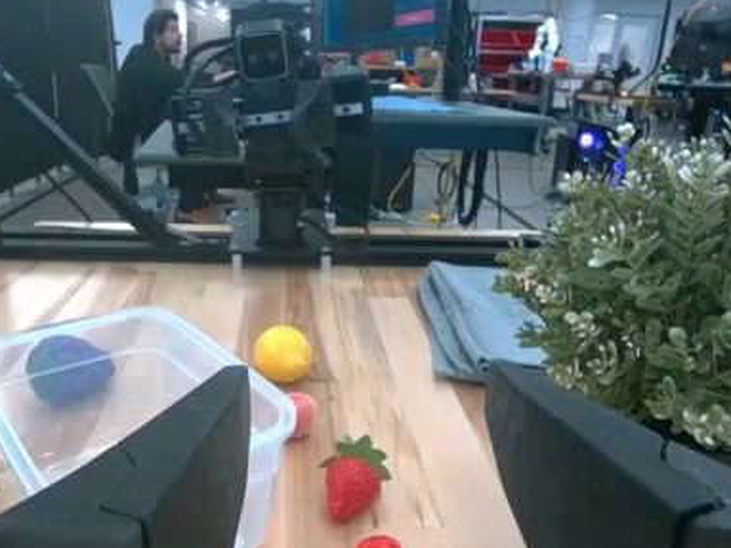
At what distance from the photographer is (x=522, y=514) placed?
9.4 centimetres

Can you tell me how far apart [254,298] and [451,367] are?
230 mm

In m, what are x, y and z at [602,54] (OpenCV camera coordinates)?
(1.550, -1.451, 4.250)

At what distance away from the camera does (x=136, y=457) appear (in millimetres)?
68

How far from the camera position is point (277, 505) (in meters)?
0.348

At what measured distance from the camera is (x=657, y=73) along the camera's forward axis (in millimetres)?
4159

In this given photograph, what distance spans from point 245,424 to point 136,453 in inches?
1.06

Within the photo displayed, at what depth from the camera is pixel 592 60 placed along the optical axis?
4.270 metres

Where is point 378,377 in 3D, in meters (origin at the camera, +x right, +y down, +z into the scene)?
(0.009, 0.083, 0.501)

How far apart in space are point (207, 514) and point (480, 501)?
12.59 inches

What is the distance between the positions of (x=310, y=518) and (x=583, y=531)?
289 millimetres

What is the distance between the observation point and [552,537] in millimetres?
85

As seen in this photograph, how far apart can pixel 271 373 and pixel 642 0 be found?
448.9 centimetres

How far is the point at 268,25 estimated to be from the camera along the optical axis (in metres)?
0.557

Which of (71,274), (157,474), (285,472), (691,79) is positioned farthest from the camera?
(691,79)

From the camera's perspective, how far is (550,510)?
0.086 metres

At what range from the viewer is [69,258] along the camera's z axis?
28.19 inches

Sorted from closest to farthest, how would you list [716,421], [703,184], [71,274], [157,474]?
1. [157,474]
2. [716,421]
3. [703,184]
4. [71,274]

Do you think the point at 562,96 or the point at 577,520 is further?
the point at 562,96

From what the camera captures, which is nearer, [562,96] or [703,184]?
[703,184]

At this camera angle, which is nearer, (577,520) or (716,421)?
(577,520)

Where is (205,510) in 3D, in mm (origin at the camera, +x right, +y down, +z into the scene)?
(-20, 29, 75)

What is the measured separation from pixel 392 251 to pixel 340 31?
68.0cm
